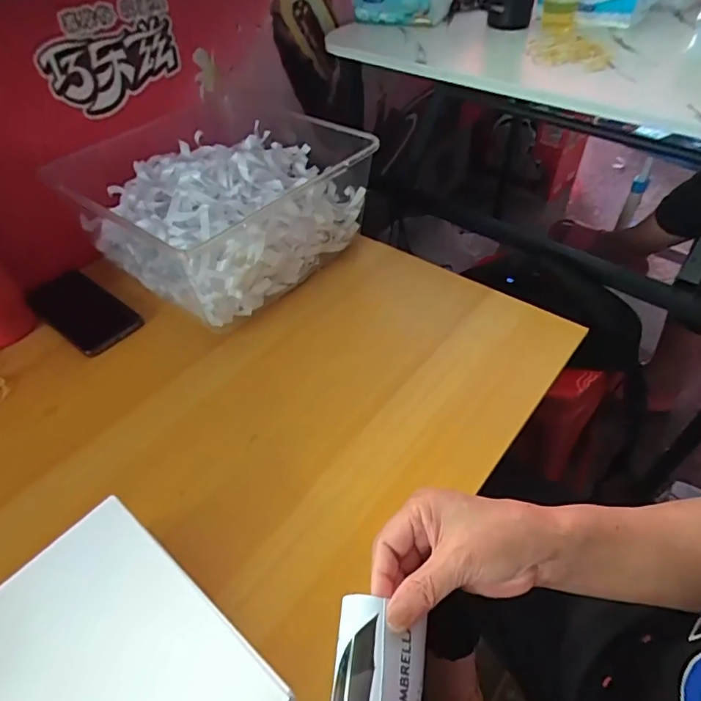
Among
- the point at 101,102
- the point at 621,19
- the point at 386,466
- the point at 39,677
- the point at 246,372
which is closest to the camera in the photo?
the point at 39,677

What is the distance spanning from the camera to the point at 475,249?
1335 millimetres

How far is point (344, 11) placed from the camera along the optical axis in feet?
2.506

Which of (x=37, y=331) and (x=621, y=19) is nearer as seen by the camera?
(x=37, y=331)

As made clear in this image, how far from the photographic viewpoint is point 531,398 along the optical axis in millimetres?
497

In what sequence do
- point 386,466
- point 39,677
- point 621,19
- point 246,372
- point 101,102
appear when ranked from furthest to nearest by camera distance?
point 621,19
point 101,102
point 246,372
point 386,466
point 39,677

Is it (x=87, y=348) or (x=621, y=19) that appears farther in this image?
(x=621, y=19)

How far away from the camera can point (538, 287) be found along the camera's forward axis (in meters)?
0.738

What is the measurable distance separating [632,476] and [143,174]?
2.909ft

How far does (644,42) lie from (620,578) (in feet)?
2.718

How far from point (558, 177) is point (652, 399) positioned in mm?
1054

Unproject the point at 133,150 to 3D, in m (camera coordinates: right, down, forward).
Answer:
(-0.284, -0.262, 0.639)

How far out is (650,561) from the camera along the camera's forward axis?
324mm

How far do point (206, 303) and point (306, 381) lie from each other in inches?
5.65

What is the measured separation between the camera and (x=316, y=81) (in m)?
0.860

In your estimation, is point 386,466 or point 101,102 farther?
point 101,102

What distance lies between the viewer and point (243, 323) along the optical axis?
56.1 cm

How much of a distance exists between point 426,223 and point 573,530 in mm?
1017

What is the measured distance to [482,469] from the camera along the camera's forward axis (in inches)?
17.61

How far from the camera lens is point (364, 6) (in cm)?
75.7

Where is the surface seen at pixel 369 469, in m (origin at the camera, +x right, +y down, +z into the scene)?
(0.018, 0.113, 0.462)

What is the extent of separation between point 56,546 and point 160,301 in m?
0.332

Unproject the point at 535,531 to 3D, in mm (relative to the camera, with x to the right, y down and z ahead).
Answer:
(114, 111, 299)
